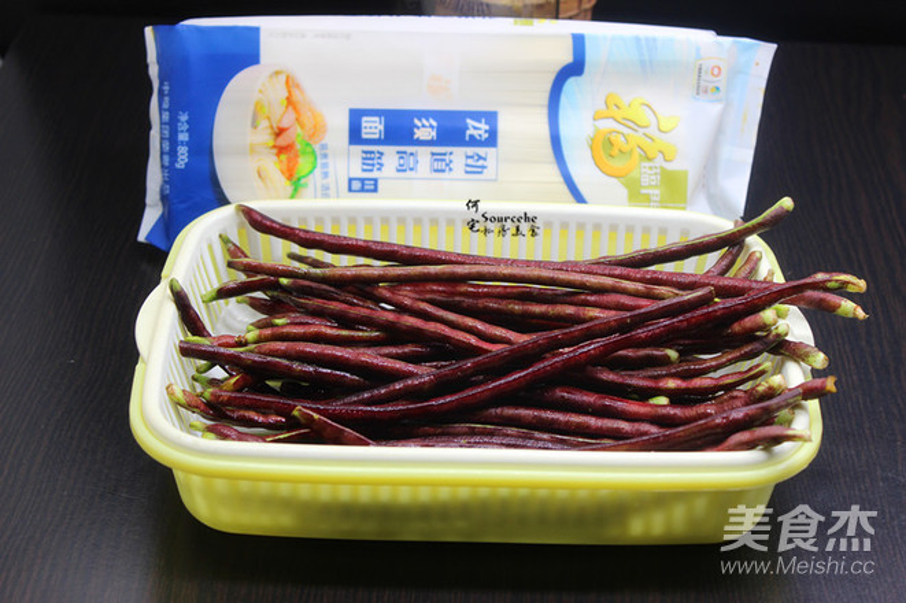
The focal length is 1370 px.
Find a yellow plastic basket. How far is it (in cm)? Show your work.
Location: (443, 474)
Edge pixels: (136, 376), (816, 447)
Apparent size = sqrt((816 - 136)**2 + (447 - 376)**2) = 684 px
True size ~ 28.2 cm
Distance from the camera = focal length * true size / apparent size = 1370 * 28.2 / 684 = 56.5 cm
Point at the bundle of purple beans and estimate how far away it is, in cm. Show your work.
Location: (507, 347)
Edge pixels: (184, 347), (864, 314)
Apparent size = sqrt((864 - 184)**2 + (347 - 314)**2) = 681 px
True size ~ 30.4 cm
Distance from the camera = focal length * true size / apparent size = 1370 * 30.4 / 681 = 61.2 cm
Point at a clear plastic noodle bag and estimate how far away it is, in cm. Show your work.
Location: (447, 115)
Edge pixels: (151, 115), (760, 110)
Apparent size = sqrt((760 - 151)**2 + (115 - 110)**2) = 609 px
True size ~ 33.6 cm
Distance from the camera = focal length * true size / apparent size = 1370 * 33.6 / 609 = 75.6 cm
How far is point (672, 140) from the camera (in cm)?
76.3
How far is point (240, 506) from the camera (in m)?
0.572
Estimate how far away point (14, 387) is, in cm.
67.5
